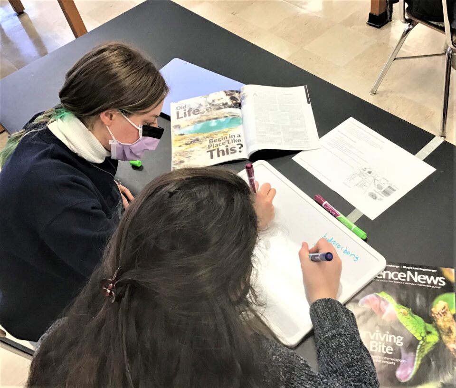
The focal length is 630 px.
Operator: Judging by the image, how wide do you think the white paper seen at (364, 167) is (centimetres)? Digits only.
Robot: 18
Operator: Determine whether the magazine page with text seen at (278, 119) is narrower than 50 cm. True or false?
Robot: True.
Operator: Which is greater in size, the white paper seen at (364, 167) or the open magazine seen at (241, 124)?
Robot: open magazine
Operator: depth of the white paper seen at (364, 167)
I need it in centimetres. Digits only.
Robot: 148
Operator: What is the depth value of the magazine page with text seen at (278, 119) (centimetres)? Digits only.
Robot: 161
